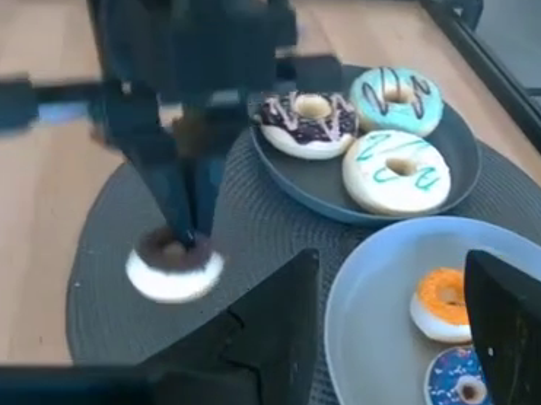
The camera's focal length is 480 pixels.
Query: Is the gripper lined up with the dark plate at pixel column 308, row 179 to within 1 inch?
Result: No.
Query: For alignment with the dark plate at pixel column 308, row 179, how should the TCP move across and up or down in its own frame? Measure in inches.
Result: 1.5 inches left and 2.2 inches down.
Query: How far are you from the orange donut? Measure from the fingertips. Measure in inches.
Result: 7.3 inches.
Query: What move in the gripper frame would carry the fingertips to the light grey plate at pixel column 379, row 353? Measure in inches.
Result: 0.4 inches right, 5.0 inches down and 5.3 inches forward.
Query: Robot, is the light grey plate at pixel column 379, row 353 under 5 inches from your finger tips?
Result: No.
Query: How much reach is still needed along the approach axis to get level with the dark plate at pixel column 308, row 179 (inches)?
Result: 9.8 inches.
